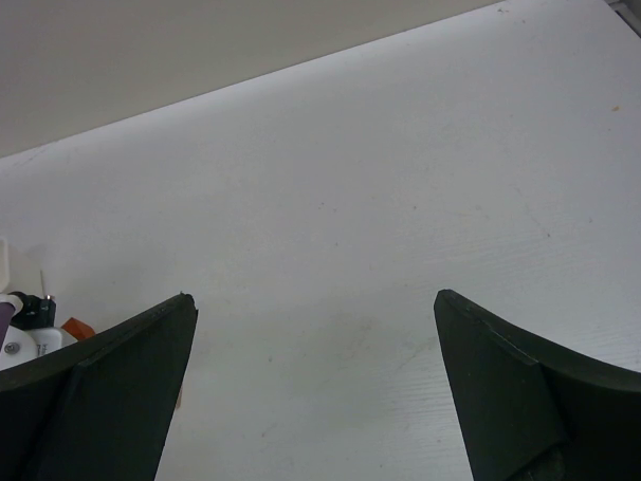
From this vantage point, how far off is the surface at 87,160? Answer in cm.
Around 66.3 centimetres.

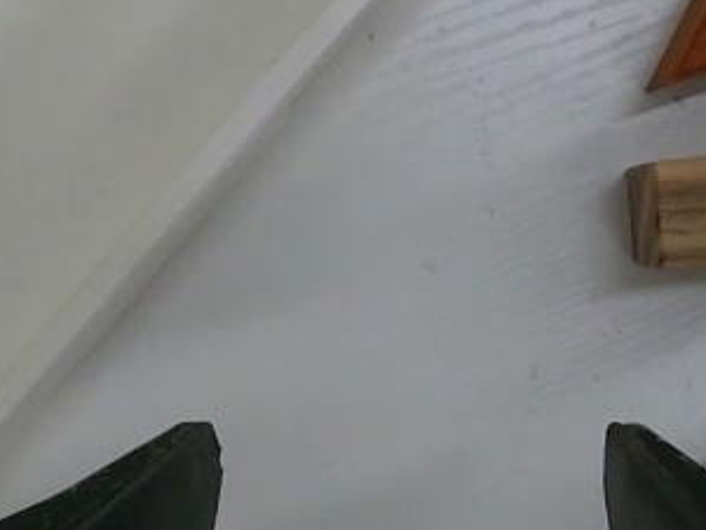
From this vantage point, how far off is the surface at 601,59? Answer in cm.
Around 27.2 centimetres.

